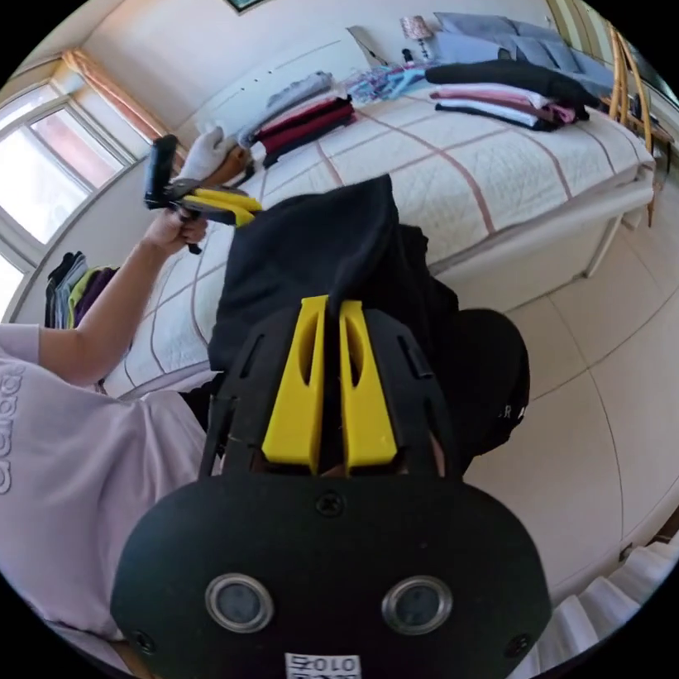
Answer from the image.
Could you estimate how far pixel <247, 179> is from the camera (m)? 0.611 meters
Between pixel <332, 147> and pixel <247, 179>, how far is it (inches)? 13.1 inches
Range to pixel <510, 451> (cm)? 51.5 centimeters
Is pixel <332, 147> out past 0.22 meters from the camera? Yep
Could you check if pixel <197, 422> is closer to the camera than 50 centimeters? Yep
